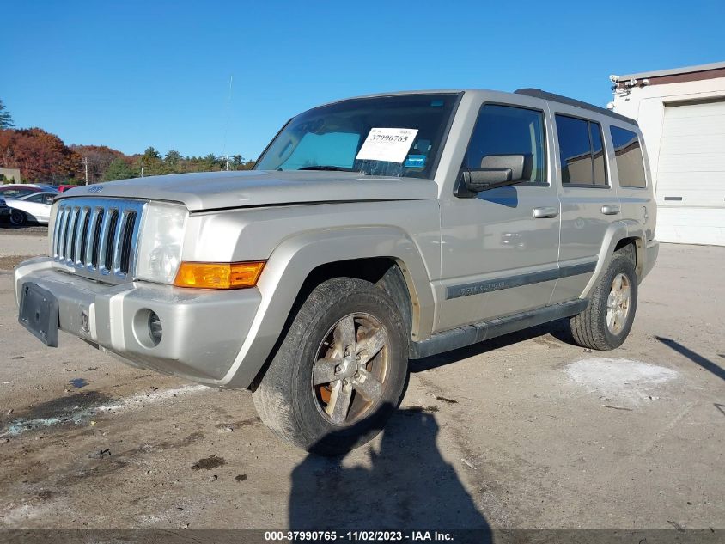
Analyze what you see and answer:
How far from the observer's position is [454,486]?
281cm

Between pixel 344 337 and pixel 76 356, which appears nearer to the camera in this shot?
pixel 344 337

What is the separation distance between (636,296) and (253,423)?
3929mm

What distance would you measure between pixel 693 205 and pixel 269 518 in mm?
18086

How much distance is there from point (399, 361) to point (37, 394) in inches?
94.2

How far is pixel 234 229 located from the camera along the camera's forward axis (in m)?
2.55

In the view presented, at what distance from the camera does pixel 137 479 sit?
279cm

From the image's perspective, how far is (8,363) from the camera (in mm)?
4498

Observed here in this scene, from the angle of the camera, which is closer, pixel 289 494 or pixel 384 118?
pixel 289 494

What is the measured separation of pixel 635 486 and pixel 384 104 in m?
2.70

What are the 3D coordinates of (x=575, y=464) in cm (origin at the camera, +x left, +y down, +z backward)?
(-110, 99, -308)

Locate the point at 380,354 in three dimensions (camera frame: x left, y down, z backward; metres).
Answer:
(-0.10, 0.45, -3.27)

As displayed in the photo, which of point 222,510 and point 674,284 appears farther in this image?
point 674,284

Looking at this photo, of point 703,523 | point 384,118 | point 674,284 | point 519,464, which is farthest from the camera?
point 674,284

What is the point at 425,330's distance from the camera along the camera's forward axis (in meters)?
3.47

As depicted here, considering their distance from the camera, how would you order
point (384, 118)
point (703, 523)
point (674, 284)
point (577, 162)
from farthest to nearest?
point (674, 284) → point (577, 162) → point (384, 118) → point (703, 523)

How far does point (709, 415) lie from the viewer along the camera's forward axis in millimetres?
3809

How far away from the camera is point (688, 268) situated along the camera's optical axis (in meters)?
11.9

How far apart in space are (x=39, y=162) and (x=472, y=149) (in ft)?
249

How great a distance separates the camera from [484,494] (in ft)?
9.00

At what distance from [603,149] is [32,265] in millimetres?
4404

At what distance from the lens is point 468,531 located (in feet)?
8.02

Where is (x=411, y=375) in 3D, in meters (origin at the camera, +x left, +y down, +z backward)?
(-0.37, 0.77, -4.50)
